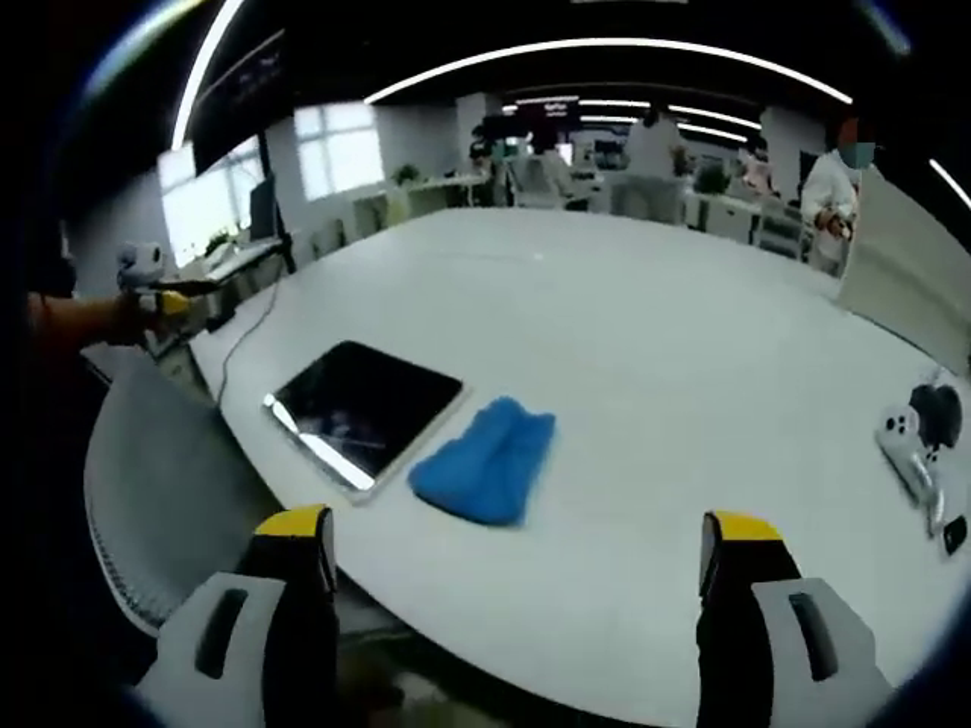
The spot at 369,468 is 0.0 in above the work surface.
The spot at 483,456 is 0.8 in above the work surface.
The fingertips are 3.5 in off the work surface.
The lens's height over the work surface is 8.3 in.
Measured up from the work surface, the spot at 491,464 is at 0.7 in.
